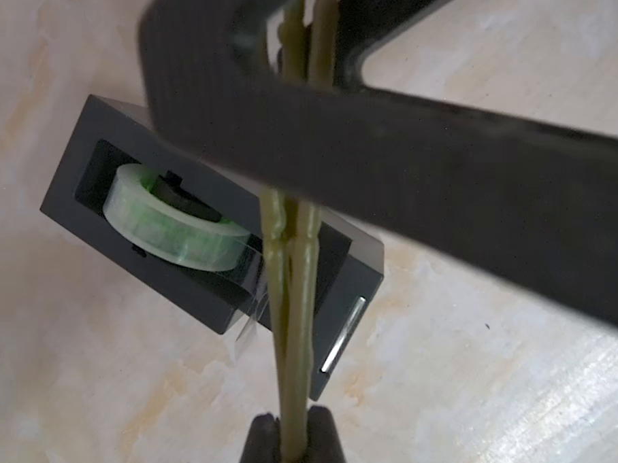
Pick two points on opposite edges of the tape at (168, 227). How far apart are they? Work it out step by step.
Actual size: about 4.6 cm
Edges: (111, 185), (235, 266)
Size in pixels = sqrt((235 - 111)^2 + (266 - 185)^2) = 148 px
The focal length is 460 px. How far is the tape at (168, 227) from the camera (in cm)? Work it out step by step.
Depth = focal length * actual size / size in pixels = 460 * 4.6 / 148 = 14.3 cm
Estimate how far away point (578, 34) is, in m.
0.173
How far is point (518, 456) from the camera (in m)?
0.181
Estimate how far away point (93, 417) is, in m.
0.219
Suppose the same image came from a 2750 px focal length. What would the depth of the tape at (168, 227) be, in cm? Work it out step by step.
Depth = focal length * actual size / size in pixels = 2750 * 4.6 / 148 = 85.5 cm
